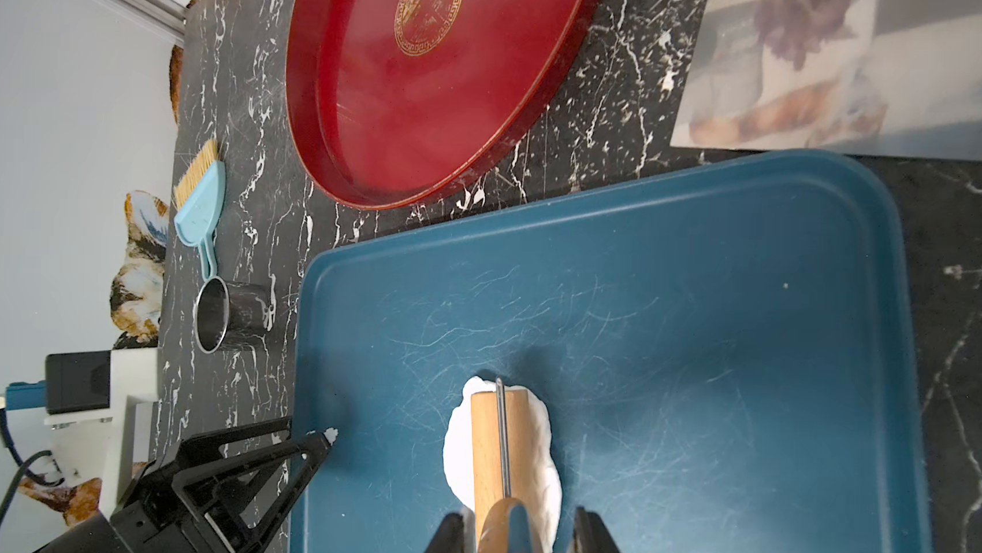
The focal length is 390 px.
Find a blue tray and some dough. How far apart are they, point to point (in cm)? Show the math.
Blue tray: at (692, 303), depth: about 18.3 cm
Dough: at (457, 441), depth: about 21.9 cm
Difference across the image: about 13.7 cm
Depth difference = 21.9 - 18.3 = 3.6 cm
Straight-line distance = sqrt(difference across the image^2 + depth difference^2) = sqrt(13.7^2 + 3.6^2) = 14.2 cm
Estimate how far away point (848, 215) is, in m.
0.156
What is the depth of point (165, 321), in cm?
53.8
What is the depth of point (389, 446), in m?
0.279
